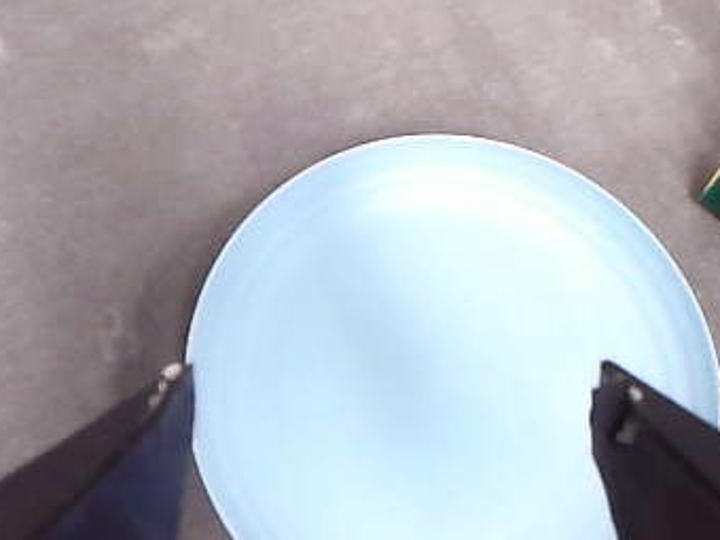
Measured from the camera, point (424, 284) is 39.7 cm away.
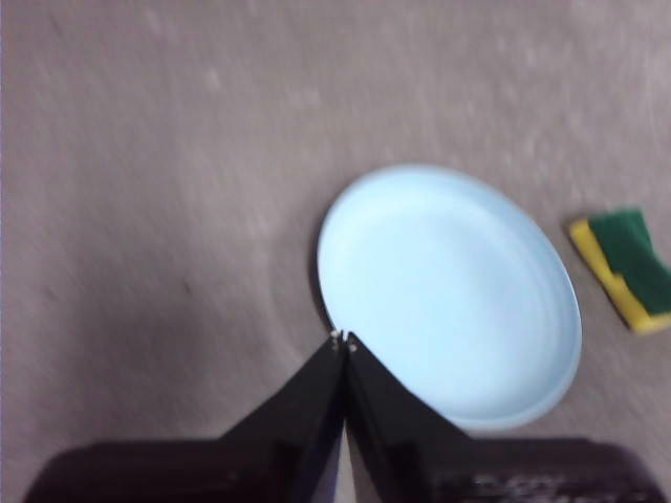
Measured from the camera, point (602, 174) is 50.8 cm away.
